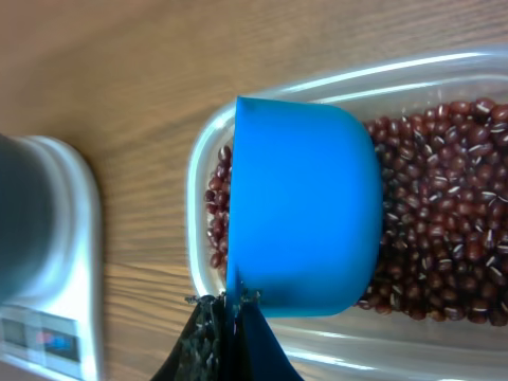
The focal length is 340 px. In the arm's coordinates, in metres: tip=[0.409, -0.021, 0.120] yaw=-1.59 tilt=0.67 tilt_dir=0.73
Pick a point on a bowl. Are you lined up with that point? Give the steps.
Bowl: at (367, 345)
Spot straight below the gripper: (338, 256)
Offset right in the image ≈ 0.017 m
Offset up in the image ≈ -0.050 m
Image right, in the arm's axes = (cos(yaw), sin(yaw)) = (cos(-1.59), sin(-1.59)) = (-0.019, -1.000)
Image up, in the arm's axes = (-sin(yaw), cos(yaw)) = (1.000, -0.019)
Move = offset right · image right + offset up · image up = 0.017 · (-0.019, -1.000) + (-0.050) · (1.000, -0.019) = (-0.050, -0.016) m
Goal = tip + move = (0.409, -0.021) + (-0.050, -0.016) = (0.359, -0.037) m
Distance to move = √((-0.050)² + (-0.016)²) = 0.052 m
Lined up (within 0.02 m)? 0.052 ≥ 0.02, so no
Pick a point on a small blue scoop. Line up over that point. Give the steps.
Small blue scoop: at (279, 237)
Spot straight below the gripper: (338, 256)
Offset right in the image ≈ 0.010 m, after correcting for the viewing angle (in raw pixels, the point is left of the landing spot)
Offset up in the image ≈ 0.020 m
Image right, in the arm's axes = (cos(yaw), sin(yaw)) = (cos(-1.59), sin(-1.59)) = (-0.019, -1.000)
Image up, in the arm's axes = (-sin(yaw), cos(yaw)) = (1.000, -0.019)
Move = offset right · image right + offset up · image up = 0.010 · (-0.019, -1.000) + 0.020 · (1.000, -0.019) = (0.020, -0.010) m
Goal = tip + move = (0.409, -0.021) + (0.020, -0.010) = (0.429, -0.031) m
Distance to move = √(0.020² + (-0.010)²) = 0.022 m
Already lined up (within 0.02 m)? 0.022 ≥ 0.02, so no
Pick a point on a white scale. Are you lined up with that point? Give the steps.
White scale: at (44, 332)
Spot straight below the gripper: (338, 256)
Offset right in the image ≈ -0.261 m
Offset up in the image ≈ -0.089 m
Image right, in the arm's axes = (cos(yaw), sin(yaw)) = (cos(-1.59), sin(-1.59)) = (-0.019, -1.000)
Image up, in the arm's axes = (-sin(yaw), cos(yaw)) = (1.000, -0.019)
Move = offset right · image right + offset up · image up = -0.261 · (-0.019, -1.000) + (-0.089) · (1.000, -0.019) = (-0.084, 0.263) m
Goal = tip + move = (0.409, -0.021) + (-0.084, 0.263) = (0.325, 0.242) m
Distance to move = √((-0.084)² + 0.263²) = 0.276 m
Lined up (within 0.02 m)? 0.276 ≥ 0.02, so no
